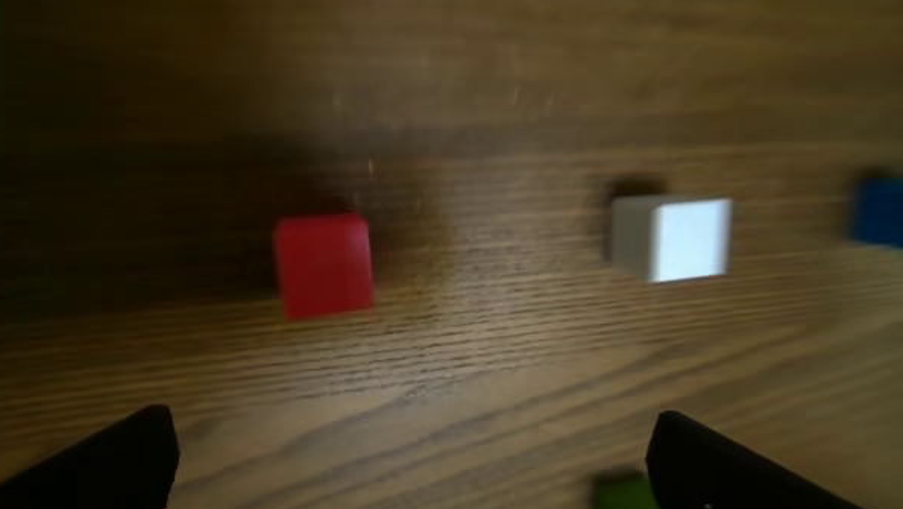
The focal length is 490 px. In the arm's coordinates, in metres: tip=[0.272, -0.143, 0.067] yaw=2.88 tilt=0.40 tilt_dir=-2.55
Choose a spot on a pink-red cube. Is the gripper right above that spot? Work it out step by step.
Pink-red cube: pixel (324, 266)
Spot straight below the gripper: (361, 322)
Error right in the image: about -0.014 m
Error up in the image: about 0.026 m
Image right, in the arm's axes = (cos(yaw), sin(yaw)) = (cos(2.88), sin(2.88)) = (-0.966, 0.259)
Image up, in the arm's axes = (-sin(yaw), cos(yaw)) = (-0.259, -0.966)
Move = error right * image right + error up * image up = -0.014 * (-0.966, 0.259) + 0.026 * (-0.259, -0.966) = (0.007, -0.029) m
New position = tip + move = (0.272, -0.143) + (0.007, -0.029) = (0.279, -0.172) m
Length of the move = sqrt(0.007^2 + (-0.029)^2) = 0.030 m
Lined up (within 0.02 m)? 0.030 >= 0.02, so no
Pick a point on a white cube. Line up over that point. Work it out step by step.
White cube: pixel (671, 237)
Spot straight below the gripper: (361, 322)
Error right in the image: about 0.099 m
Error up in the image: about 0.031 m
Image right, in the arm's axes = (cos(yaw), sin(yaw)) = (cos(2.88), sin(2.88)) = (-0.966, 0.259)
Image up, in the arm's axes = (-sin(yaw), cos(yaw)) = (-0.259, -0.966)
Move = error right * image right + error up * image up = 0.099 * (-0.966, 0.259) + 0.031 * (-0.259, -0.966) = (-0.104, -0.004) m
New position = tip + move = (0.272, -0.143) + (-0.104, -0.004) = (0.168, -0.147) m
Length of the move = sqrt((-0.104)^2 + (-0.004)^2) = 0.104 m
Lined up to begin with (within 0.02 m)? 0.104 >= 0.02, so no
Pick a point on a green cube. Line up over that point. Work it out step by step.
Green cube: pixel (627, 503)
Spot straight below the gripper: (361, 322)
Error right in the image: about 0.105 m
Error up in the image: about -0.080 m
Image right, in the arm's axes = (cos(yaw), sin(yaw)) = (cos(2.88), sin(2.88)) = (-0.966, 0.259)
Image up, in the arm's axes = (-sin(yaw), cos(yaw)) = (-0.259, -0.966)
Move = error right * image right + error up * image up = 0.105 * (-0.966, 0.259) + (-0.080) * (-0.259, -0.966) = (-0.081, 0.104) m
New position = tip + move = (0.272, -0.143) + (-0.081, 0.104) = (0.191, -0.039) m
Length of the move = sqrt((-0.081)^2 + 0.104^2) = 0.132 m
Lined up to begin with (within 0.02 m)? 0.132 >= 0.02, so no
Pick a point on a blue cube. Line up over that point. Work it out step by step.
Blue cube: pixel (880, 210)
Spot straight below the gripper: (361, 322)
Error right in the image: about 0.210 m
Error up in the image: about 0.038 m
Image right, in the arm's axes = (cos(yaw), sin(yaw)) = (cos(2.88), sin(2.88)) = (-0.966, 0.259)
Image up, in the arm's axes = (-sin(yaw), cos(yaw)) = (-0.259, -0.966)
Move = error right * image right + error up * image up = 0.210 * (-0.966, 0.259) + 0.038 * (-0.259, -0.966) = (-0.213, 0.018) m
New position = tip + move = (0.272, -0.143) + (-0.213, 0.018) = (0.059, -0.125) m
Length of the move = sqrt((-0.213)^2 + 0.018^2) = 0.214 m
Lined up to begin with (within 0.02 m)? 0.214 >= 0.02, so no
